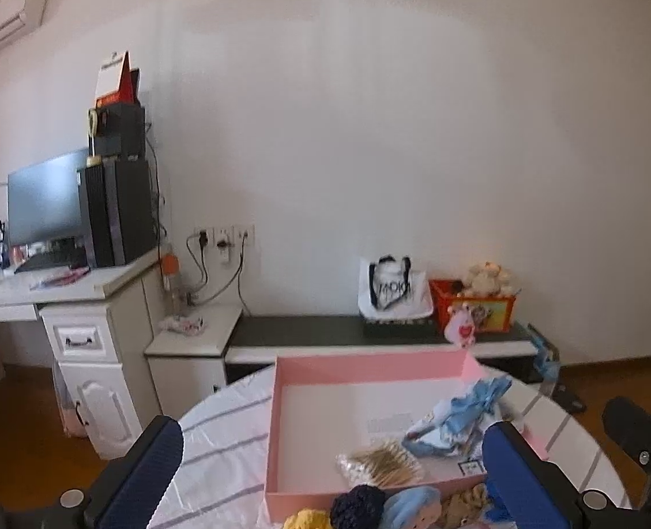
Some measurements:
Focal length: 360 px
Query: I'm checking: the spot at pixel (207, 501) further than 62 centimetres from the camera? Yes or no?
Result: no
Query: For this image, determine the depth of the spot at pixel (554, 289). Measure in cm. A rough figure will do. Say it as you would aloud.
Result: one hundred seventy-five centimetres
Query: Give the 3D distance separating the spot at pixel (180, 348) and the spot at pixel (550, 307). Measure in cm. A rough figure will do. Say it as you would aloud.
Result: one hundred ninety-three centimetres
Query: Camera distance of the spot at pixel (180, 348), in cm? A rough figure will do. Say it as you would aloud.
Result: one hundred thirty-one centimetres
